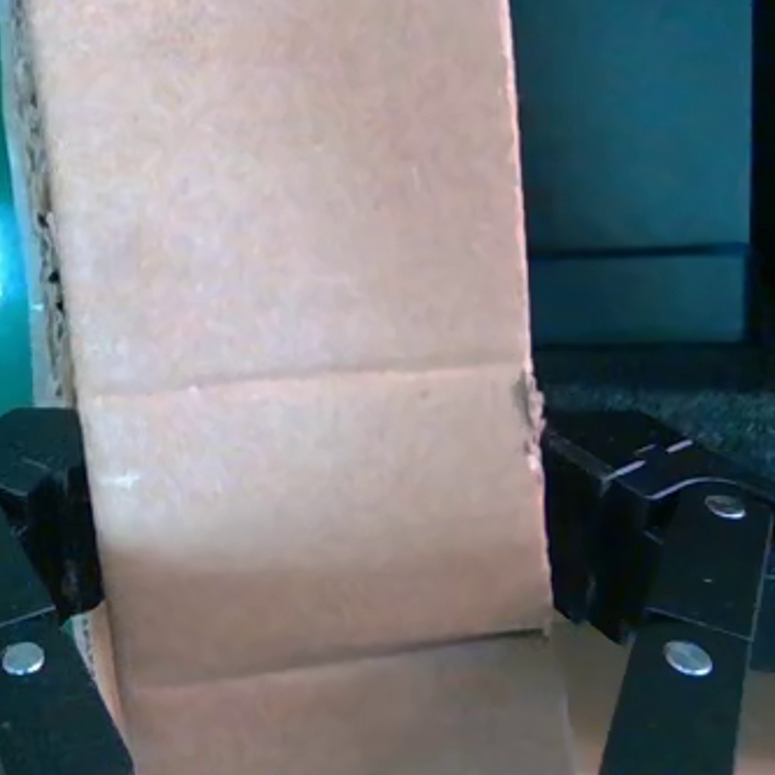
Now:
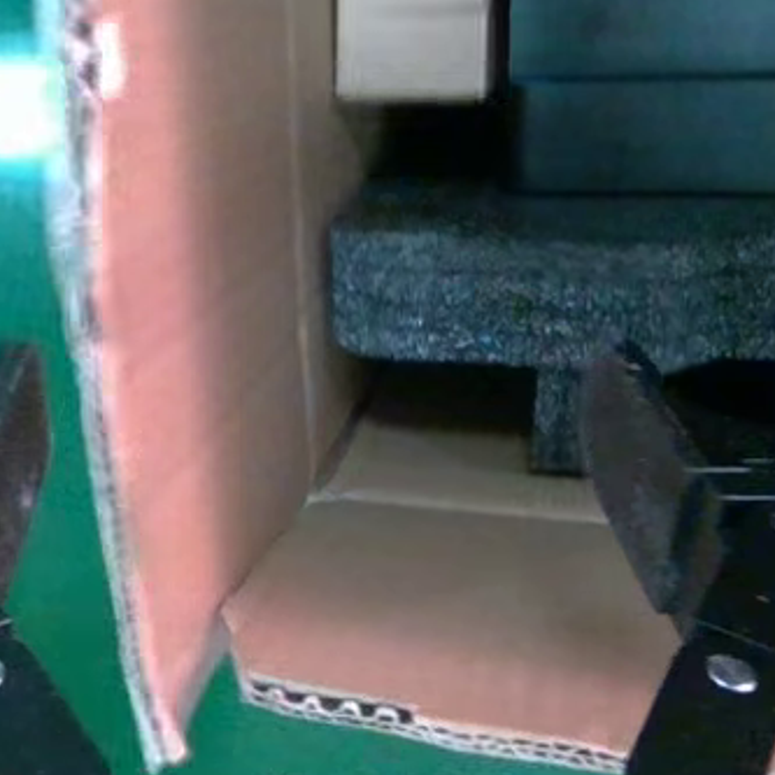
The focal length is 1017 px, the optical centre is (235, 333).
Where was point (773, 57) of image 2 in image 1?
[580, 238]
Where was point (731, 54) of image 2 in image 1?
[548, 236]
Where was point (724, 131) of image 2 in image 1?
[547, 296]
